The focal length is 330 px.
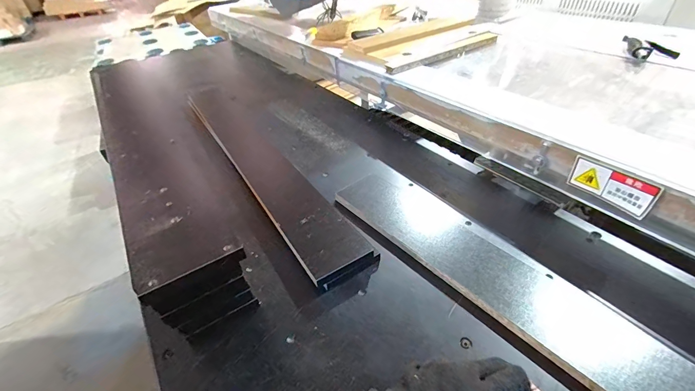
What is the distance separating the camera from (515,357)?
1.149ft

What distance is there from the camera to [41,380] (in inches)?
51.35

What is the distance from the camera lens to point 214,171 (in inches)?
26.51

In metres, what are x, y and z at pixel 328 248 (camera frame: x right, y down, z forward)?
(-0.027, 0.074, 0.458)

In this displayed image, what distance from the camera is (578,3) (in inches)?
82.76

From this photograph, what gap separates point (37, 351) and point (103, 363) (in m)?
0.329

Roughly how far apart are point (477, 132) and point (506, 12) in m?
0.685

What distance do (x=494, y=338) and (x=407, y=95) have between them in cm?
51.1

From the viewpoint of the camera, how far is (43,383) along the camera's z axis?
1294 millimetres

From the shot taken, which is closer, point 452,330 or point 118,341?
point 452,330

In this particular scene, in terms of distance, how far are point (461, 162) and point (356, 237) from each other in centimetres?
32.0

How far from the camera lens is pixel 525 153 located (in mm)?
525

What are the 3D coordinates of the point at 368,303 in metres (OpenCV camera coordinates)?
(0.026, 0.138, 0.417)

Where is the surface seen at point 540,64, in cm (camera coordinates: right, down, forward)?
(42.2, -28.7, 71.7)

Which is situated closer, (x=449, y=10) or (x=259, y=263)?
(x=259, y=263)

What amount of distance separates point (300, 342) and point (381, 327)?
0.097m

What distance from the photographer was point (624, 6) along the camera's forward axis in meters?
1.930

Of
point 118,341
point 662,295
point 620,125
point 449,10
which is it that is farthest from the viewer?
point 118,341

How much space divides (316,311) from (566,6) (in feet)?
8.655

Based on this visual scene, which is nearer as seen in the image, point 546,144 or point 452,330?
point 452,330

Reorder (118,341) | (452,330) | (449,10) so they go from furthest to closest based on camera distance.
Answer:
(118,341) > (449,10) > (452,330)

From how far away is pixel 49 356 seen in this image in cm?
137.4

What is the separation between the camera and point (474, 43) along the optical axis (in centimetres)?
85.4
